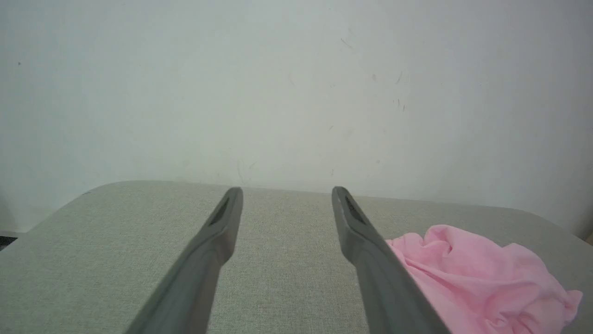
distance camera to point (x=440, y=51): 0.533 metres
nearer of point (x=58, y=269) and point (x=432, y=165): point (x=58, y=269)
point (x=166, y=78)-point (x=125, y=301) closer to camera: point (x=125, y=301)
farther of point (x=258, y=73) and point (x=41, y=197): point (x=41, y=197)
